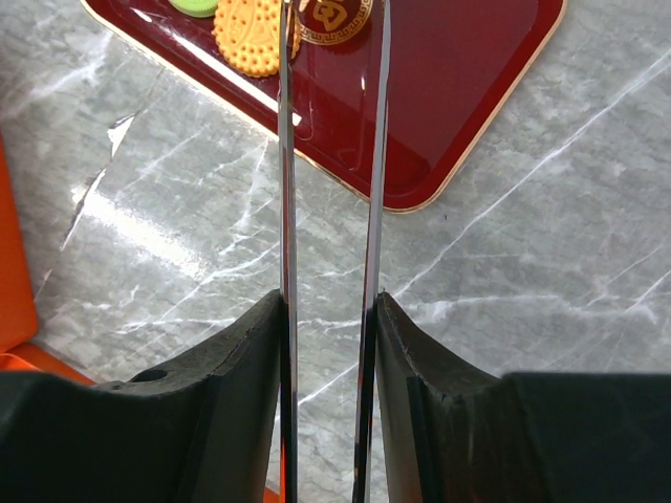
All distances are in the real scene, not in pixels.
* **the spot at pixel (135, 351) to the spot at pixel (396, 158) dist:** 21.6cm.
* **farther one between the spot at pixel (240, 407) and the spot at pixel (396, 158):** The spot at pixel (396, 158).
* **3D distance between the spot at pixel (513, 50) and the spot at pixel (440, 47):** 4.3cm.
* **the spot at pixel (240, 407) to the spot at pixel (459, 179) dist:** 21.3cm.
